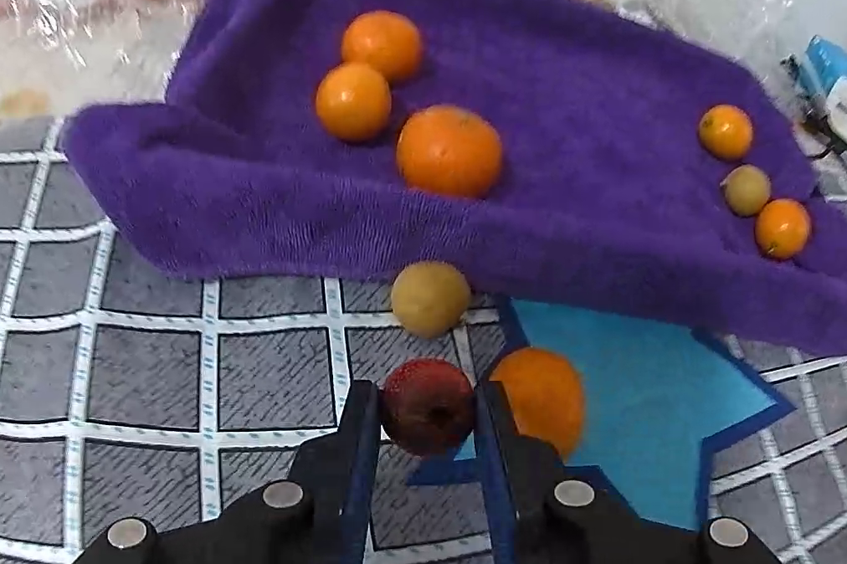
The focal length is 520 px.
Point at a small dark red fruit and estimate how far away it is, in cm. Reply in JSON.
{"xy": [428, 405], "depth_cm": 10.8}
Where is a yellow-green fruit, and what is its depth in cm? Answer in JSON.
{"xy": [430, 299], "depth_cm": 16.1}
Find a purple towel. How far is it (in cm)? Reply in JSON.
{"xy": [568, 179], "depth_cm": 22.8}
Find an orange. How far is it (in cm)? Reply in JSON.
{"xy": [543, 401], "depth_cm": 14.1}
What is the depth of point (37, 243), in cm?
15.8
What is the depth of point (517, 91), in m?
0.264
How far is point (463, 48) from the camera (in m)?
0.280
